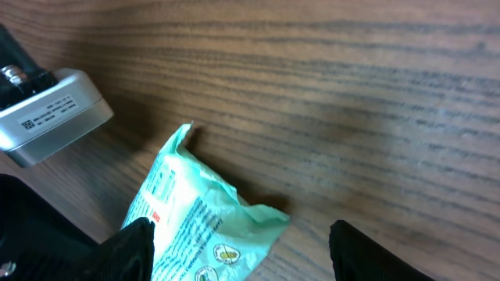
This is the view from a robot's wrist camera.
Q1. Is the label near (42, 117) leftward or rightward of the gripper?
A1. left

Q2. For this frame, decide whether the end effector is aligned with the green packet to within 4.2 cm. Write 1 for yes and 0 for no.
A2. 1

Q3. Compute the distance along the gripper's forward axis from the finger tips to the label near (42, 117). In cm, please. No need to be exact.
A3. 2 cm

Q4. Should the gripper go up or down in the onboard camera view so it's aimed squarely at the label near (42, 117)?
A4. up

Q5. Let me know the depth of the green packet. In cm, please. No need to be exact.
A5. 12 cm

